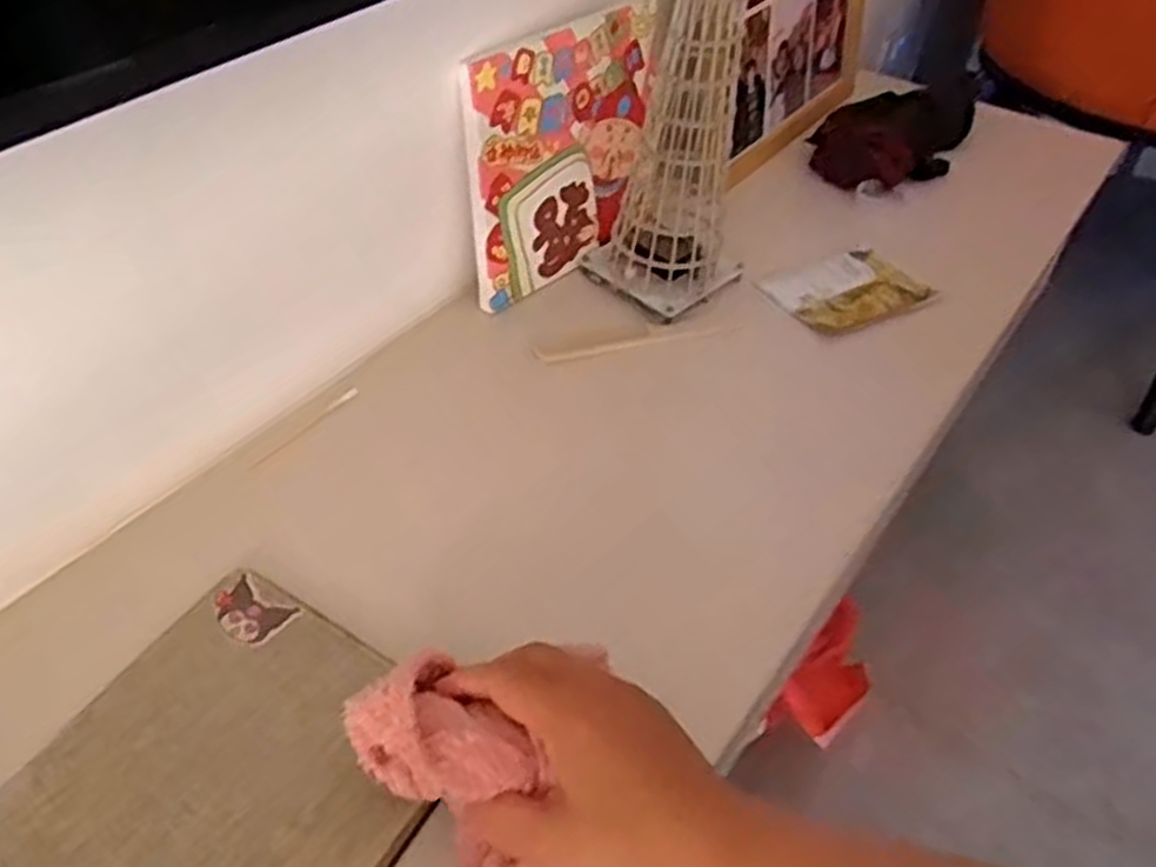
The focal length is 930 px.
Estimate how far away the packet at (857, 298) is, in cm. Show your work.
Opposite edges: (760, 285), (933, 294)
Real span ≈ 14.0 cm
Span in the image = sqrt((933 - 760)^2 + (294 - 285)^2) = 173 px
Distance = focal length * real span / span in the image = 930 * 14.0 / 173 = 75.3 cm
